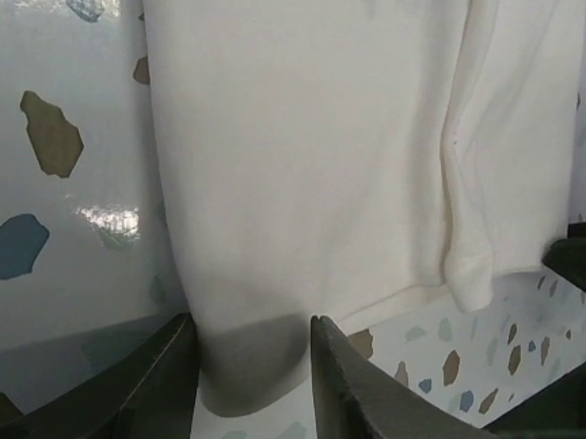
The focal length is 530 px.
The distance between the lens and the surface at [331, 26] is 16.0 cm.
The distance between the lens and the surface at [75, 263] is 12.5 cm.
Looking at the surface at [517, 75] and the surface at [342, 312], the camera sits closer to the surface at [342, 312].
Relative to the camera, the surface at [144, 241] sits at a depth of 13.6 cm.
